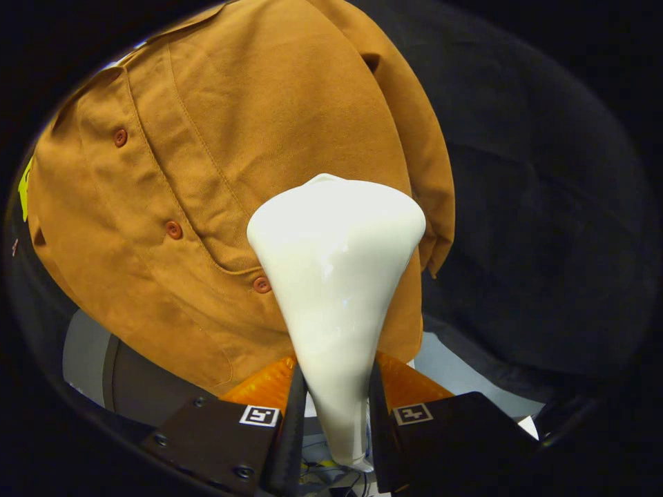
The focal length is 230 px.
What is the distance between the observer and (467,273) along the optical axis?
1.941ft

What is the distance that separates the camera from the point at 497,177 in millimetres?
392

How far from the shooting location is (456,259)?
0.615 m

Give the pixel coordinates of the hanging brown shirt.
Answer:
(222, 172)

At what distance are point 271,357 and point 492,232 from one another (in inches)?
22.65

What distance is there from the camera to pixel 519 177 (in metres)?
0.341

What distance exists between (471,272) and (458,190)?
0.278 m

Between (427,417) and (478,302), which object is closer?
(427,417)

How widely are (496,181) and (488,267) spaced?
0.273 meters

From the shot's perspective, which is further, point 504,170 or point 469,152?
point 469,152

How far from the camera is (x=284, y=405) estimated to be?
0.247ft

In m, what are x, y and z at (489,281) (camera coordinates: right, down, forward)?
(0.452, 0.103, 0.528)

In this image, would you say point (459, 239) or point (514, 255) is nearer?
point (514, 255)

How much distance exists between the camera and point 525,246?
1.293 feet

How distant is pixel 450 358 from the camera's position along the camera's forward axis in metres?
0.692

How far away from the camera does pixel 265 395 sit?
0.082 meters

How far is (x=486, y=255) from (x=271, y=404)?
0.631 m

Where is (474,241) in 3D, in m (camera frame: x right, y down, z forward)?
(0.393, -0.025, 0.536)
